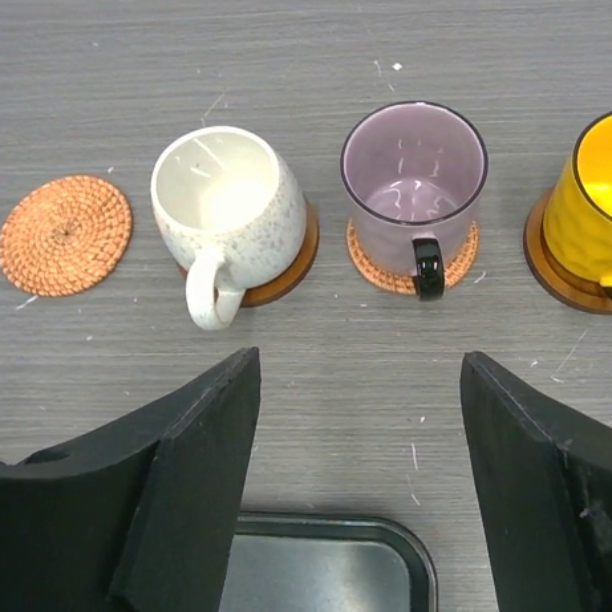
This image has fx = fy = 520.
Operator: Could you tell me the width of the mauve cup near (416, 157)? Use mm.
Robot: 83 mm
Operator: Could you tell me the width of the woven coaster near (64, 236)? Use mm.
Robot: 106 mm
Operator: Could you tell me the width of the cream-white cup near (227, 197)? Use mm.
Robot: 89 mm
